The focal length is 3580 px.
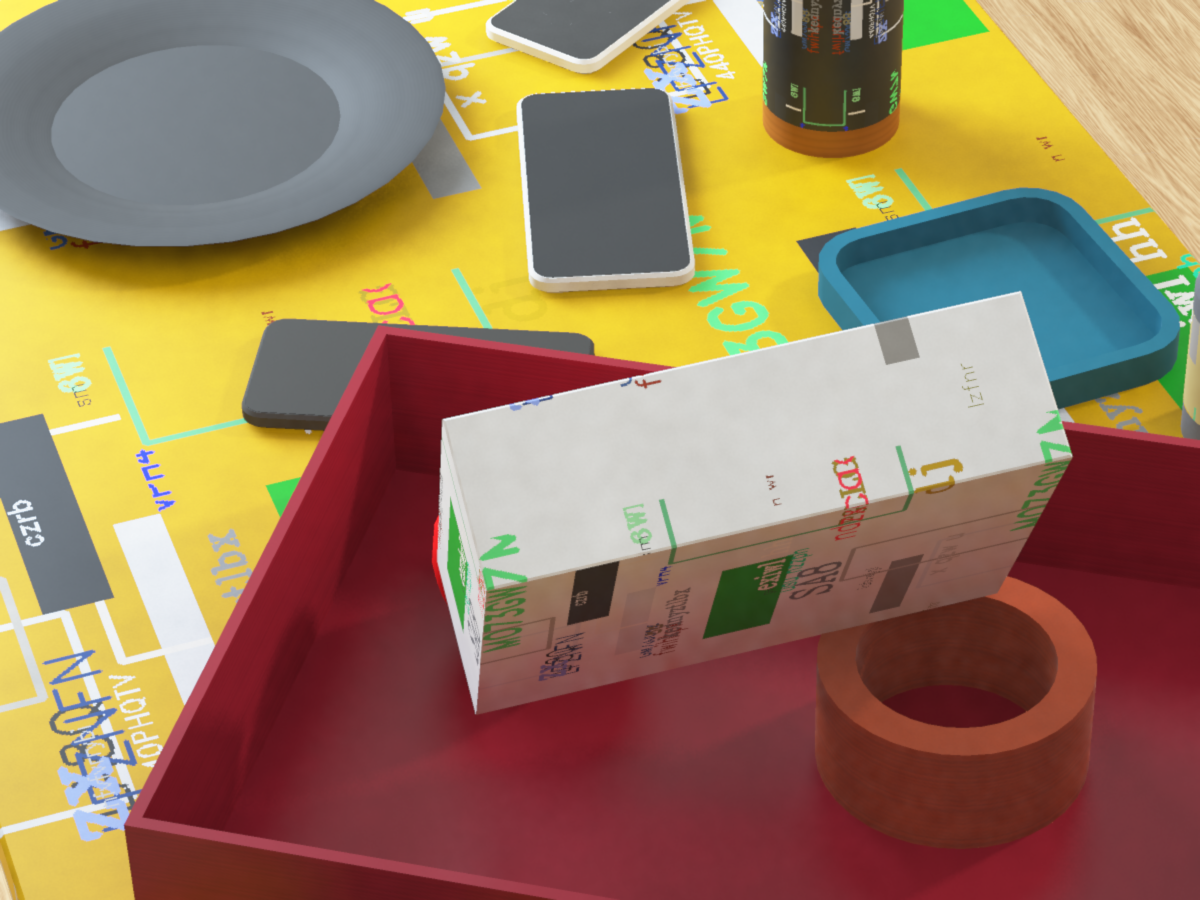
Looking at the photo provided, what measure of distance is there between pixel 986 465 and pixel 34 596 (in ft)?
1.457

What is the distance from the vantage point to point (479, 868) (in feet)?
4.380

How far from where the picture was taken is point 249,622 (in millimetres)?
1348

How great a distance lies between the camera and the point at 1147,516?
4.702 ft

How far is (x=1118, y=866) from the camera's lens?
4.359ft

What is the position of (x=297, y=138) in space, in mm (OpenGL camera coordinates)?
(-145, 149, -1718)

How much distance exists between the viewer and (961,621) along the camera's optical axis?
4.550 feet

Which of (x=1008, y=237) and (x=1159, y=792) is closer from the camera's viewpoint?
(x=1159, y=792)

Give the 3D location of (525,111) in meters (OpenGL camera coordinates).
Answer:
(-0.036, 0.163, -1.724)

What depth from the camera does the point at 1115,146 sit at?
9.804 ft

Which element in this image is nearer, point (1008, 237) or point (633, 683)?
point (633, 683)

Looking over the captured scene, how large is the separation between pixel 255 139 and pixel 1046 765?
578mm

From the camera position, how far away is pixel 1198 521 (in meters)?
1.428

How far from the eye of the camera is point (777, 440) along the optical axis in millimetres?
1214

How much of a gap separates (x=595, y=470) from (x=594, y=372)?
256 millimetres

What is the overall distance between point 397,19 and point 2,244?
0.241m

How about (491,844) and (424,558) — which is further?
(424,558)
